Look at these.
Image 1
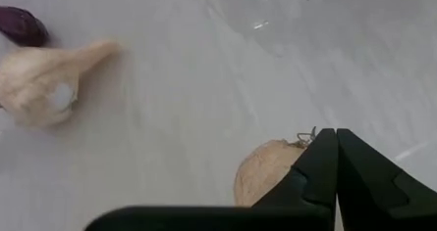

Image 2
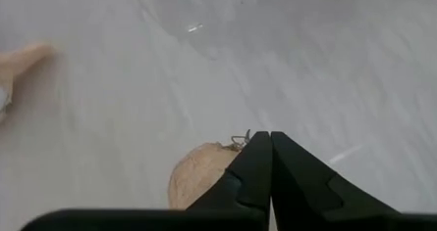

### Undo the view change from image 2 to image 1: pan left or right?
right

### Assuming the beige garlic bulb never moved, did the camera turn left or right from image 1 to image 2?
right

